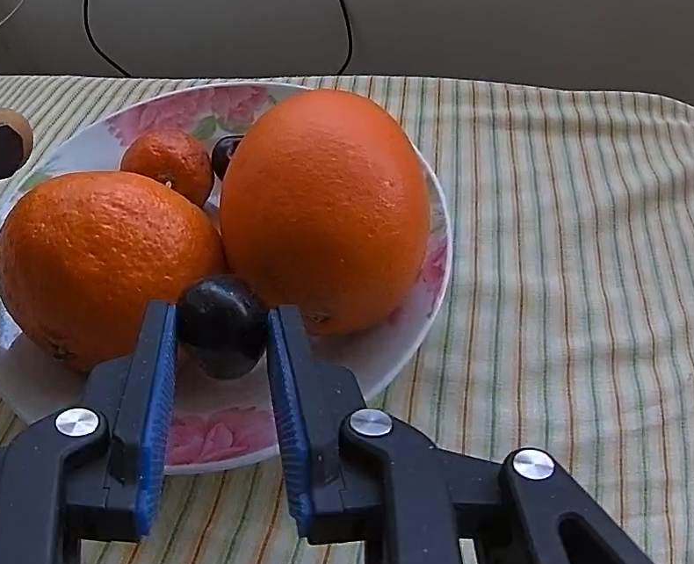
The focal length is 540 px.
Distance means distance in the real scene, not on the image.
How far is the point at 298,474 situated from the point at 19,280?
3.95 inches

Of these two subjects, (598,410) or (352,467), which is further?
(598,410)

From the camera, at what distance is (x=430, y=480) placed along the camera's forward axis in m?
0.074

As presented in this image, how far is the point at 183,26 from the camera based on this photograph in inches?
18.42

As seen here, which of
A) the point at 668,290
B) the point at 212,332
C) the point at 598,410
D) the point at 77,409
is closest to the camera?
the point at 77,409

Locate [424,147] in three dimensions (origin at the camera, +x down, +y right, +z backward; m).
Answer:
(-0.063, 0.039, -0.255)

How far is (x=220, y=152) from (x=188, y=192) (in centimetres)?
2.3

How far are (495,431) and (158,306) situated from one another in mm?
117

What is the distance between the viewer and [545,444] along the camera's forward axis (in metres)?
0.167

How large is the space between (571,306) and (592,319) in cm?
1.0

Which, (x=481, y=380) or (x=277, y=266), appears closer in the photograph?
(x=277, y=266)

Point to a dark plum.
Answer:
[221,336]

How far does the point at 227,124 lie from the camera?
0.769 feet

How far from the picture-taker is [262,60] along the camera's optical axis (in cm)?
49.1

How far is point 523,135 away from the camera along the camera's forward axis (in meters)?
0.255

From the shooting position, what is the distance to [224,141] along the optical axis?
0.214 meters

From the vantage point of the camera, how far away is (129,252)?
0.130 m

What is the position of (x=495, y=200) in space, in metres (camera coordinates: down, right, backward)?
(-0.033, 0.066, -0.232)
